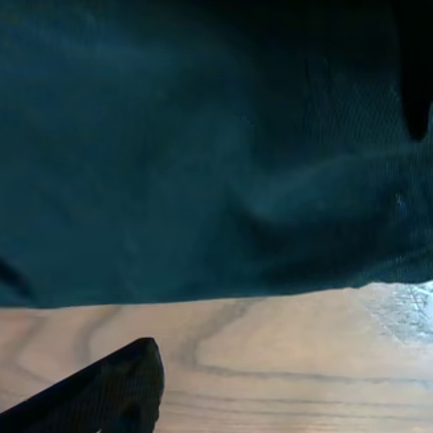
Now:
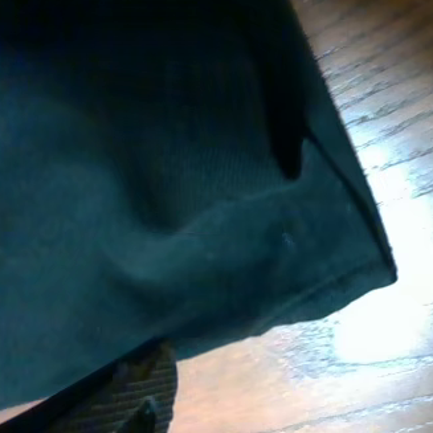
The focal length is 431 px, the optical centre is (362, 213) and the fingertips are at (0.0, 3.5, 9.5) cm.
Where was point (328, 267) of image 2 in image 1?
out of view
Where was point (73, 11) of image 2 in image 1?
out of view
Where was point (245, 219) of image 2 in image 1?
[363, 174]
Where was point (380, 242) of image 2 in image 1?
out of view
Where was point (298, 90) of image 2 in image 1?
out of view
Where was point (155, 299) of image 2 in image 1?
[269, 236]
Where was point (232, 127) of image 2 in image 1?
[362, 84]
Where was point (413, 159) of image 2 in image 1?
out of view
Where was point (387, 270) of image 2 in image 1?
out of view
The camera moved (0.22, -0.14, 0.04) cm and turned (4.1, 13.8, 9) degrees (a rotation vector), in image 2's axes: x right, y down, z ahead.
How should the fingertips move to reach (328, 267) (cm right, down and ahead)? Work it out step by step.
In image 1: out of view, so can't triangulate
Depth by eye ≈ 14.0 cm
Right of the camera = (x − centre x) × depth ÷ focal length = (328 − 362) × 14.0 ÷ 431 = -1.1 cm
Down from the camera = (y − centre y) × depth ÷ focal length = (267 − 213) × 14.0 ÷ 431 = 1.8 cm
From the fingertips = (right, down, depth) − fingertips = (-1.1, 1.8, 14.0) − (0.0, 3.5, 9.5) = (-1.1, -1.7, 4.5) cm
Between the fingers? no
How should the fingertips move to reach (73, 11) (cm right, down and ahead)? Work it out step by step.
In image 1: out of view, so can't triangulate
Depth by eye ≈ 10.4 cm
Right of the camera ≈ -7.1 cm
Down from the camera ≈ -5.0 cm
From the fingertips = (right, down, depth) − fingertips = (-7.1, -5.0, 10.4) − (0.0, 3.5, 9.5) = (-7.1, -8.5, 0.9) cm
Between the fingers? no
